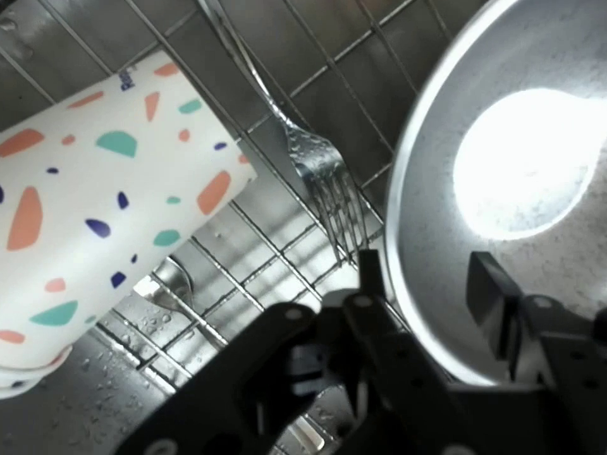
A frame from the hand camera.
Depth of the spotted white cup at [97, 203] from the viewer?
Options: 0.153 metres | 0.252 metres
0.153 metres
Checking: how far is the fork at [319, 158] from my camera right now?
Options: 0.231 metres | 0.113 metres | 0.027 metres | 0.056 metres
0.231 metres
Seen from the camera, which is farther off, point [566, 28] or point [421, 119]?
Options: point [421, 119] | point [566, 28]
point [566, 28]
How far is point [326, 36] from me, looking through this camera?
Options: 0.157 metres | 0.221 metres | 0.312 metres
0.221 metres
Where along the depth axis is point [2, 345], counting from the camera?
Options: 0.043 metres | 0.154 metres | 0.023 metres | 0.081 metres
0.154 metres
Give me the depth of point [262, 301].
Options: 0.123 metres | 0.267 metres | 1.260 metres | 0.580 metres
0.267 metres
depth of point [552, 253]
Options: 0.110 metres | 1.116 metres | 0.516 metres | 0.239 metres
0.239 metres
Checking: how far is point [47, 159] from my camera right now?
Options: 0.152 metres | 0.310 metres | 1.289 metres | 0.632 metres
0.152 metres
